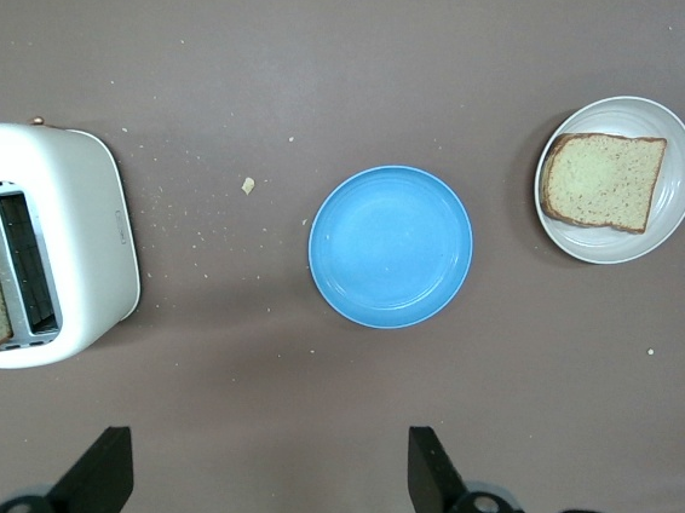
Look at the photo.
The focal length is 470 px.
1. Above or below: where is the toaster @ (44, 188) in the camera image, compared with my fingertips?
above
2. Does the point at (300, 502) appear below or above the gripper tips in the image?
below
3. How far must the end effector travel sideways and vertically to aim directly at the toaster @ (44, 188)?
21.3 centimeters left, then 10.2 centimeters up
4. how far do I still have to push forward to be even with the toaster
24.9 centimeters
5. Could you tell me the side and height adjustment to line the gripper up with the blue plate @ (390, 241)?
11.9 centimeters right, then 4.8 centimeters up
